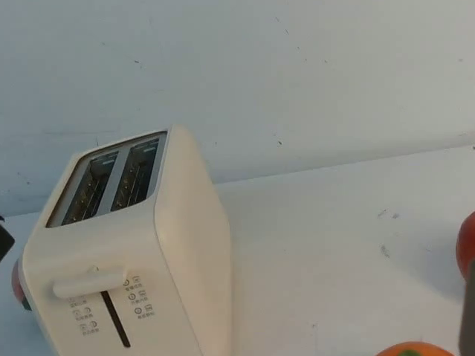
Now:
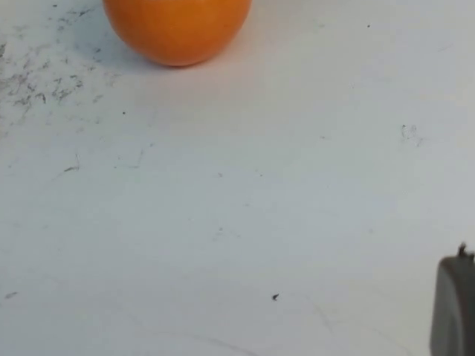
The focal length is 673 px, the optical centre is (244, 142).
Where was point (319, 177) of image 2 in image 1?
out of view
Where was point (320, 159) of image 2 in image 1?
out of view
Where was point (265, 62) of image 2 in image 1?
out of view
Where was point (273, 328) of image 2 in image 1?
out of view
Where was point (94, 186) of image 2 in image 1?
out of view
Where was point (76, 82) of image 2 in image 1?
out of view
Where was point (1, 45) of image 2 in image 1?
out of view
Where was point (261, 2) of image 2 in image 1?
out of view
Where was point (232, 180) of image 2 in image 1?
out of view
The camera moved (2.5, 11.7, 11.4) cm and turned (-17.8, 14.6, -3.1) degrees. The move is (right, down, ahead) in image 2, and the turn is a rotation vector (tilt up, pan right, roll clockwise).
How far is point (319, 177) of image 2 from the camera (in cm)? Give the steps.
In image 1: out of view, so can't triangulate
Estimated depth ≈ 30.7 cm
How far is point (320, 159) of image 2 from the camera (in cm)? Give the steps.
In image 1: out of view, so can't triangulate
Estimated depth ≈ 31.5 cm
